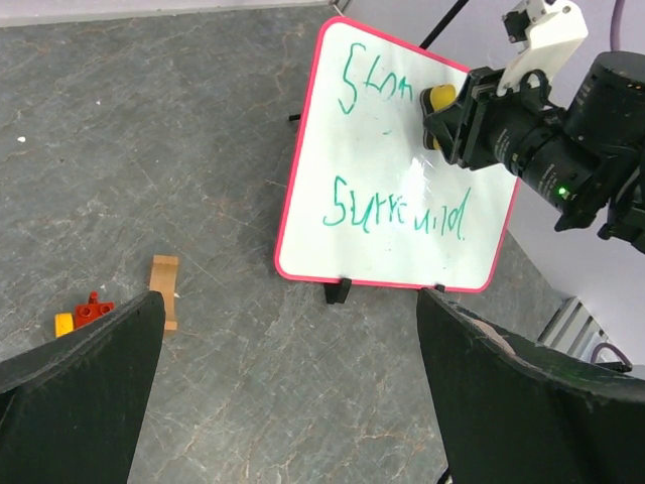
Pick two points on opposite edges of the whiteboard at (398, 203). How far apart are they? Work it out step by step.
Physical size ≈ 27.0 cm
Endpoints: (382, 285), (429, 54)
Apparent size = √((429 - 382)² + (285 - 54)²) = 236 px
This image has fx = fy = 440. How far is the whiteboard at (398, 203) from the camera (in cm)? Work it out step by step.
Depth = focal length · physical size / apparent size = 440 · 27.0 / 236 = 50.3 cm
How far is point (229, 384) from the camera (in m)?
0.43
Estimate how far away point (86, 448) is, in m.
0.09
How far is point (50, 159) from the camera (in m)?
0.45
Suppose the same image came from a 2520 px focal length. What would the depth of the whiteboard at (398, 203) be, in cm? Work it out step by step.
Depth = focal length · physical size / apparent size = 2520 · 27.0 / 236 = 288.3 cm
